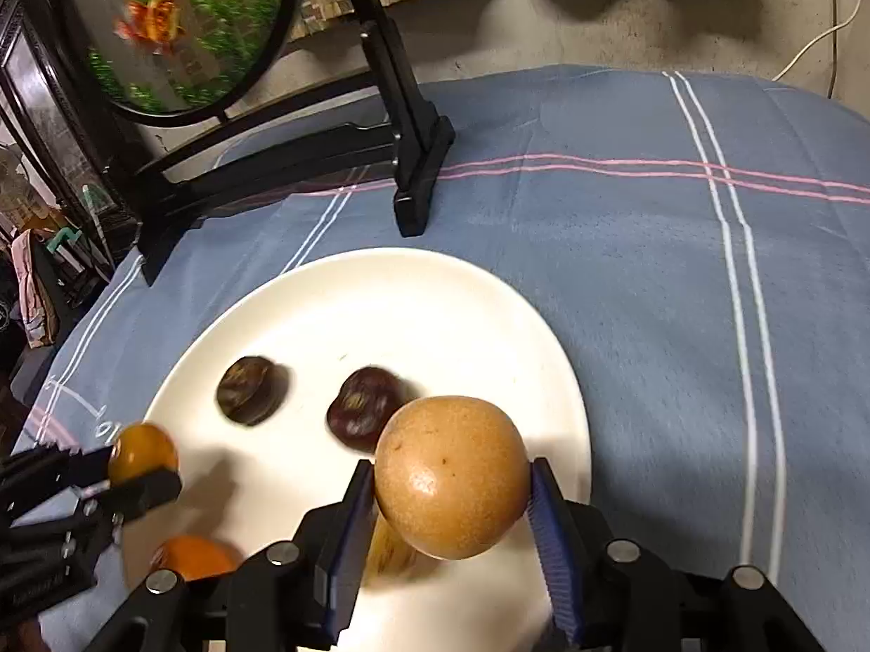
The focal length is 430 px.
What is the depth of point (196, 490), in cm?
21.7
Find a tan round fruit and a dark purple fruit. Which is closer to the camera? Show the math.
Tan round fruit: at (451, 459), depth ≈ 10.0 cm
Dark purple fruit: at (369, 398), depth ≈ 19.1 cm
Depths: 10.0 < 19.1
Closer to the camera: tan round fruit
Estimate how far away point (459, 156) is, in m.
0.334
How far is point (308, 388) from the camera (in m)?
0.235
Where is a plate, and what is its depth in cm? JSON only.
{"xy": [427, 646], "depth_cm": 14.1}
